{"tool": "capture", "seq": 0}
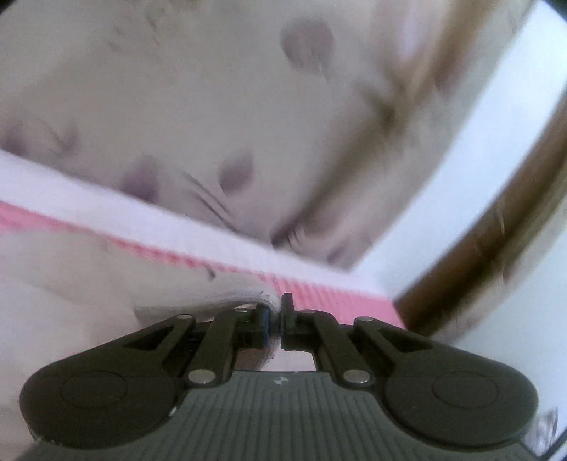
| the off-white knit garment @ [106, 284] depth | 23.6 centimeters |
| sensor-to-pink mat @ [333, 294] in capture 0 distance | 52.3 centimeters |
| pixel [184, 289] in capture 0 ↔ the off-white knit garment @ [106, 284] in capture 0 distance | 10.0 centimeters |
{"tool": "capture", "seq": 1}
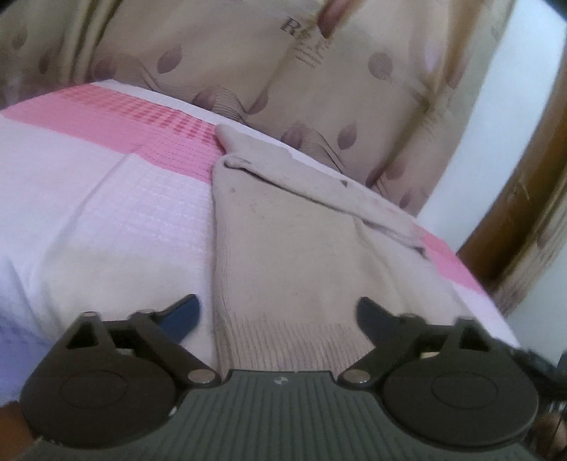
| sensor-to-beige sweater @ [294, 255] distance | 23.7 centimeters |
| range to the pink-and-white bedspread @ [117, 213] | 16.6 centimeters |
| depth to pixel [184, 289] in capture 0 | 30.6 centimeters |
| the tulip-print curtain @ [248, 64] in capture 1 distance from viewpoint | 52.7 centimeters |
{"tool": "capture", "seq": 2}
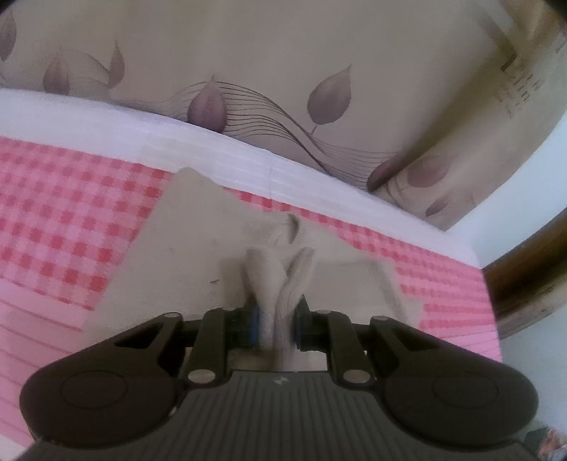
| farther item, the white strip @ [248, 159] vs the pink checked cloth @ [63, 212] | the white strip |
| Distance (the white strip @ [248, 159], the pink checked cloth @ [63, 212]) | 21.2 centimeters |
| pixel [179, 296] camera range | 16.4 centimeters |
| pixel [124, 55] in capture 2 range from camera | 22.2 centimeters |
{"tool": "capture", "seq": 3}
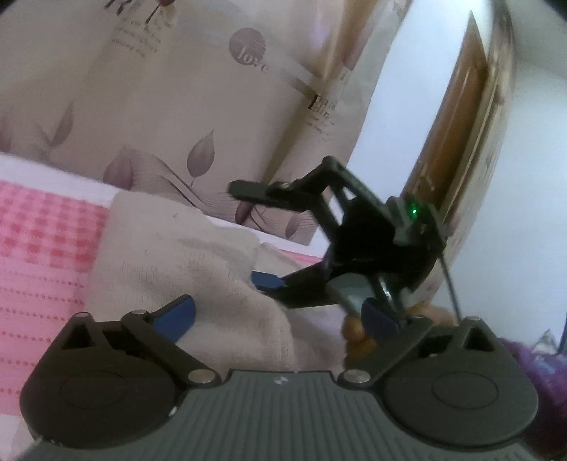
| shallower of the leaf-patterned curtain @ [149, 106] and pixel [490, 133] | the leaf-patterned curtain @ [149, 106] |
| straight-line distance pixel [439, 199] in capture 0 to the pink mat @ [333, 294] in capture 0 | 34.1 centimeters |
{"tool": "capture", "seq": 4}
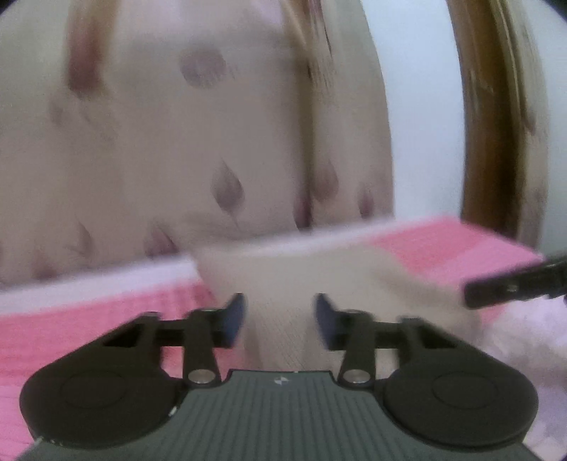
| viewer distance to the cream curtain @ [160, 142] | 38.4 centimeters |
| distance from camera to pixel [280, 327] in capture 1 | 15.9 centimeters |
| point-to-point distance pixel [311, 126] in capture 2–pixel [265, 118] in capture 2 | 6.5 centimeters |
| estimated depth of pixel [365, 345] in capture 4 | 7.5 centimeters |
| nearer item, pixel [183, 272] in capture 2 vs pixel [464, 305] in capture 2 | pixel [183, 272] in capture 2 |
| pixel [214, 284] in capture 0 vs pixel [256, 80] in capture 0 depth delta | 5.3 centimeters |
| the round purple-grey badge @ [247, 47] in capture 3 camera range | 40.9 centimeters |
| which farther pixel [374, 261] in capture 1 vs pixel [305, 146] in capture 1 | pixel [305, 146] in capture 1 |
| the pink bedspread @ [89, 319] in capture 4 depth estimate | 24.1 centimeters |
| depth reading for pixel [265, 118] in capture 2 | 32.8 centimeters |
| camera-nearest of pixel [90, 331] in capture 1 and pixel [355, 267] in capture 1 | pixel [90, 331] in capture 1 |
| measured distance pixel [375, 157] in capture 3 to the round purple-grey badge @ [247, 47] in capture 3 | 54.8 centimeters |
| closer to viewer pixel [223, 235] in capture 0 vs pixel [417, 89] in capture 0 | pixel [417, 89] in capture 0 |
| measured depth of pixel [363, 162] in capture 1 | 72.1 centimeters |
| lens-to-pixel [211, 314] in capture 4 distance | 10.2 centimeters |
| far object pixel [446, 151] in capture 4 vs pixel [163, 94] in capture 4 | pixel [446, 151] in capture 4 |
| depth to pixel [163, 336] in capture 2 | 7.4 centimeters |
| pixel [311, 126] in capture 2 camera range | 34.0 centimeters |
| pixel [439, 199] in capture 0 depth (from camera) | 53.3 centimeters |
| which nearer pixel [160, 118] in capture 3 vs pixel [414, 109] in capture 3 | pixel [160, 118] in capture 3 |
